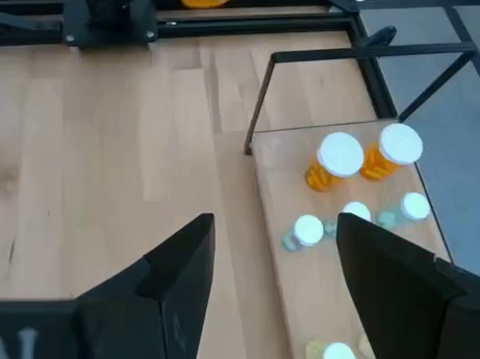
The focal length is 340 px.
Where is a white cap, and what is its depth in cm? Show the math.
Location: (339, 151)
Edges: (323, 139), (359, 170)
Size in the image = √((359 - 323)² + (170 - 139)²) = 48 px
Actual size ≈ 4.6 cm
Distance = focal length × actual size / size in the image = 340 × 4.6 / 48 = 32.6 cm
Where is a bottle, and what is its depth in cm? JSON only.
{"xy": [395, 152], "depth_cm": 34.1}
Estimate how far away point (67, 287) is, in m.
0.359
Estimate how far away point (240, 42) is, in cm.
51.2
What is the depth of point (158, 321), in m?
0.059
